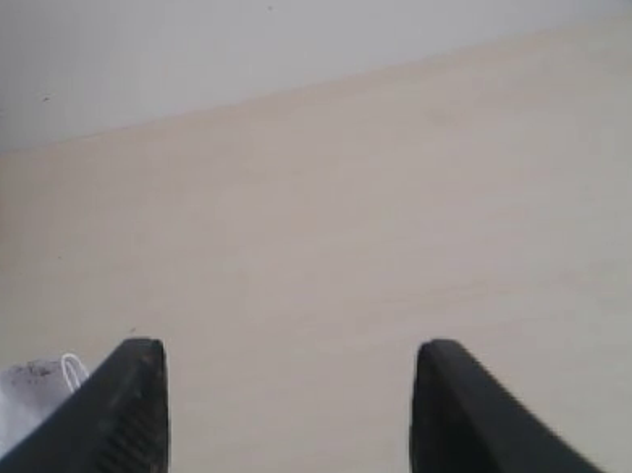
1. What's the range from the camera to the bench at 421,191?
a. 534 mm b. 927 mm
a
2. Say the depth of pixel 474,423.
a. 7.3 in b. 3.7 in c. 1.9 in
b
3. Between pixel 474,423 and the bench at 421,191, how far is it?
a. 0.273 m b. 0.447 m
b
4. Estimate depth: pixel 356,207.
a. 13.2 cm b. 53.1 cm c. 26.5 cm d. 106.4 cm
b
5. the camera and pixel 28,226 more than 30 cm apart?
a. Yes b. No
a
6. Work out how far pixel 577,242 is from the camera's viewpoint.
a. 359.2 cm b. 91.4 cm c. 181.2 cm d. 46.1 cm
d
